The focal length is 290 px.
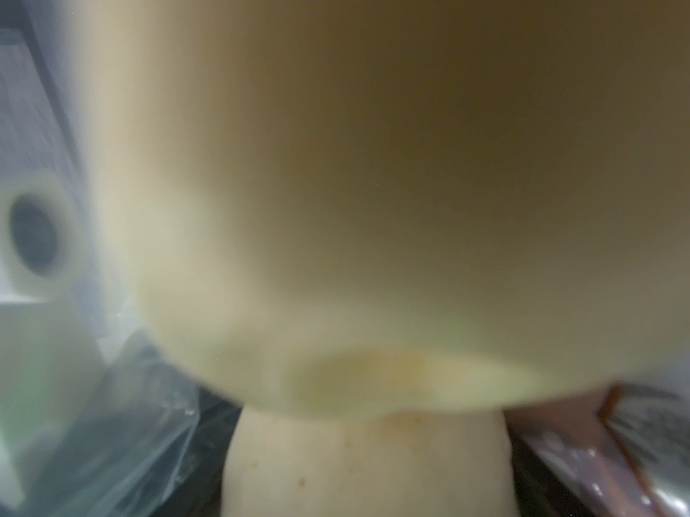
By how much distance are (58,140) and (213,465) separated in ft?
1.582

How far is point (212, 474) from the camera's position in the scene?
0.239 ft

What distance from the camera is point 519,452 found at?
72 millimetres

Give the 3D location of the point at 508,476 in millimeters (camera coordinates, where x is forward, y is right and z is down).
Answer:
(66, 39, 49)

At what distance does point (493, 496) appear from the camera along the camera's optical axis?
0.059 meters

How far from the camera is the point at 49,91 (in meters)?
0.374

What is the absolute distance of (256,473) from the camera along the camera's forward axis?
0.214ft

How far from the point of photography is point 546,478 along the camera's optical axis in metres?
0.064

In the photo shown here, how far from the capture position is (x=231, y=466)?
0.239ft

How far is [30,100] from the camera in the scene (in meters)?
0.369

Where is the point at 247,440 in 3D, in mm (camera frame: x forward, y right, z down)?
(73, -24, 42)

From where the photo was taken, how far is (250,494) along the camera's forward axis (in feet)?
0.209

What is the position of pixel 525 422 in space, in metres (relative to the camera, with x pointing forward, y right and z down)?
(0.073, 0.048, 0.041)
